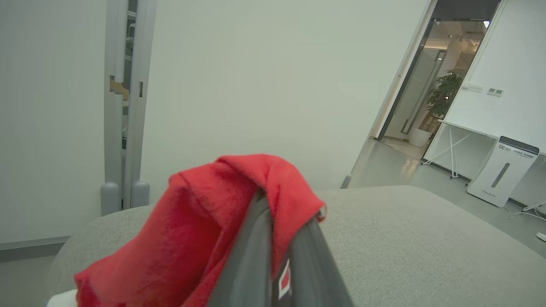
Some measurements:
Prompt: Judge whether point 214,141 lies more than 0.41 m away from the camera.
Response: yes

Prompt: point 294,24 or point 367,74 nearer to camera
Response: point 294,24

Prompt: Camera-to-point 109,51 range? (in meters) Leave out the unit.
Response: 0.42

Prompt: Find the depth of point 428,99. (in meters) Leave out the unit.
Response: 3.86

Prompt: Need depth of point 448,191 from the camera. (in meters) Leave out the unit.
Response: 2.32

